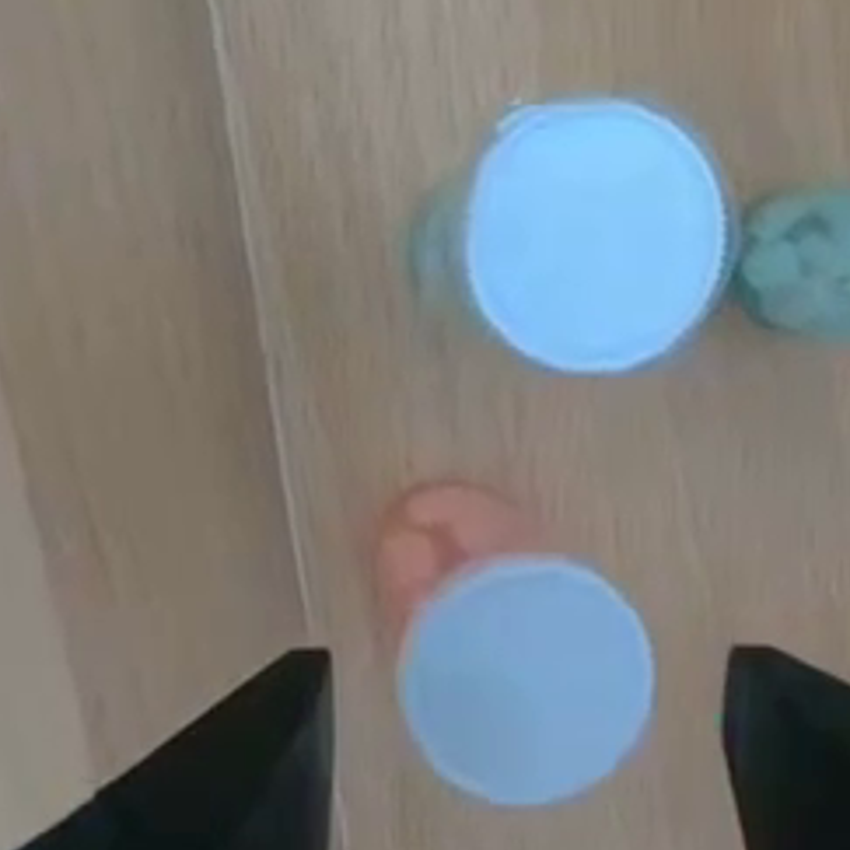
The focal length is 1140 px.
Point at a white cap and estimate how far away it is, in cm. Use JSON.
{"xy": [522, 680], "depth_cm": 11.3}
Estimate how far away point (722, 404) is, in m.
0.177
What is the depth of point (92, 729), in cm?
22.1
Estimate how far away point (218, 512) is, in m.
0.216
